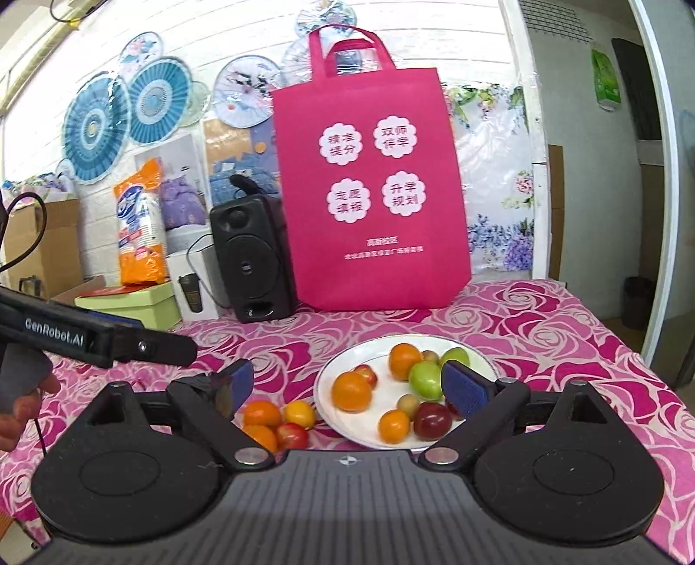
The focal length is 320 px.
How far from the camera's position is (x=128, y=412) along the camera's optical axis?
0.063 metres

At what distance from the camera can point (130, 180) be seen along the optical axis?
24.04 inches

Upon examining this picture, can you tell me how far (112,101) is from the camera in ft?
1.884

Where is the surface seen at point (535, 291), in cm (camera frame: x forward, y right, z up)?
(52.9, 34.4, -1.7)

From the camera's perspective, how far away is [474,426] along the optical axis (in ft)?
0.216

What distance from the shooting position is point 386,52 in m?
0.459

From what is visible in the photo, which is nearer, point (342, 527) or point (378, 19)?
point (342, 527)

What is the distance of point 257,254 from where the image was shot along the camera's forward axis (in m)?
0.541

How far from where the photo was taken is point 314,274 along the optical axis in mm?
540

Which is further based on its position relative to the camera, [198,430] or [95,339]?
[95,339]

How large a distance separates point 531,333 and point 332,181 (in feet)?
1.259

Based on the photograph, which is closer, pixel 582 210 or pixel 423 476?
pixel 423 476

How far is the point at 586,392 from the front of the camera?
7.1 centimetres

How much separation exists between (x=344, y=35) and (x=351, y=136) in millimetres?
256

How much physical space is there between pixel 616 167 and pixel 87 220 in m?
2.412

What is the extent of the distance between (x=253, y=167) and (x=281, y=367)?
0.412m

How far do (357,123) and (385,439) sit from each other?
45.6cm

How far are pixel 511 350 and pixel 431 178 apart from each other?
0.287 m

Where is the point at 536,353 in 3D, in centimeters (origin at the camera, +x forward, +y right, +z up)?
(36.2, 24.3, -9.3)

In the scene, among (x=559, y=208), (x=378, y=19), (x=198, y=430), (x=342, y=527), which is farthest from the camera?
(x=559, y=208)

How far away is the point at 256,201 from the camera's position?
523 millimetres

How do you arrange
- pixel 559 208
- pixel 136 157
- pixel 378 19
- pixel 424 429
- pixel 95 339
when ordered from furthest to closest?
pixel 559 208 → pixel 136 157 → pixel 378 19 → pixel 424 429 → pixel 95 339

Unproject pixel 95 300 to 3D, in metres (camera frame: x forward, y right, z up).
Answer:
(0.561, -0.566, -0.041)
